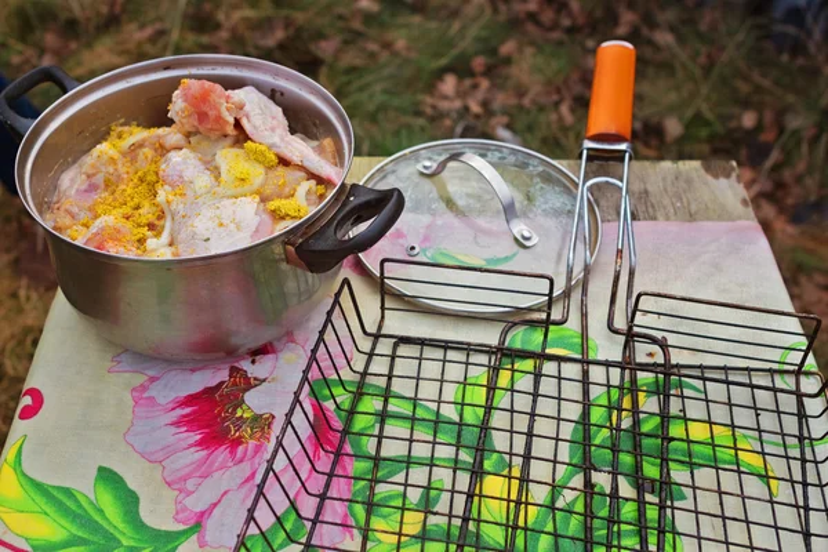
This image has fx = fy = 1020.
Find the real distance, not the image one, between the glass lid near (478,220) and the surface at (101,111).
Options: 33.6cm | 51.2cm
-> 33.6cm
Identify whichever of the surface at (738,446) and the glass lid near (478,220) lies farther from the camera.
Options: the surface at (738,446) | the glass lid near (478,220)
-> the glass lid near (478,220)
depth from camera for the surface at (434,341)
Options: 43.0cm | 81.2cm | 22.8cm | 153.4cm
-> 81.2cm
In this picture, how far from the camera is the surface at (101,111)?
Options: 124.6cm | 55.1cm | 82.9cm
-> 82.9cm
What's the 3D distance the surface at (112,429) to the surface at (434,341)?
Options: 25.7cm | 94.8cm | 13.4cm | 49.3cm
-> 25.7cm
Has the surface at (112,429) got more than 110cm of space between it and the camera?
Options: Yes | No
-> No
